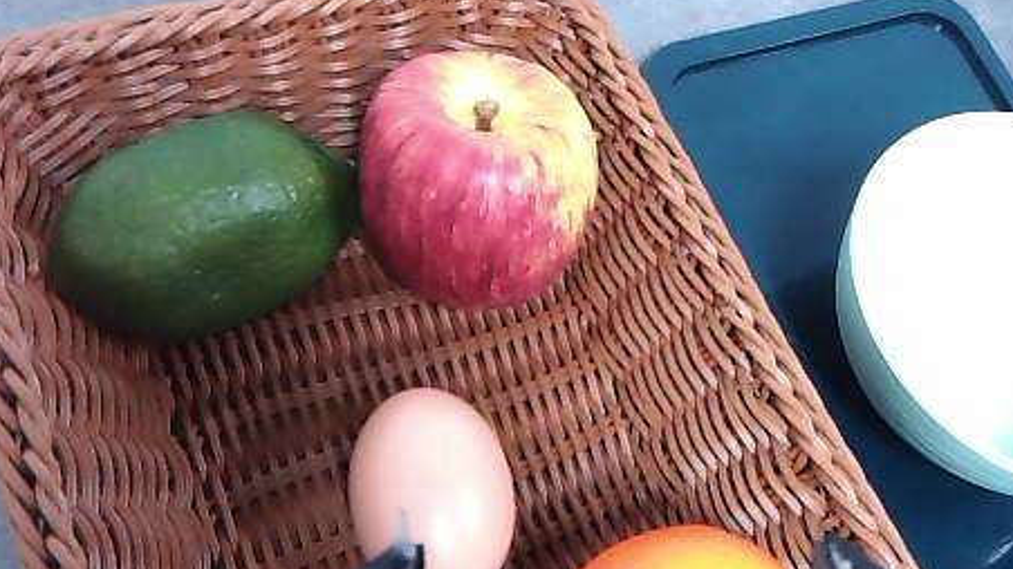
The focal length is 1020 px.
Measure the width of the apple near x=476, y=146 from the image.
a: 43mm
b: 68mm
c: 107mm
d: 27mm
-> b
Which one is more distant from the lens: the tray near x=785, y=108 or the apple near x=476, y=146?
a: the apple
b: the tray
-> b
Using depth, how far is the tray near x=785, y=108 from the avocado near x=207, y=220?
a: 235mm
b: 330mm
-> a
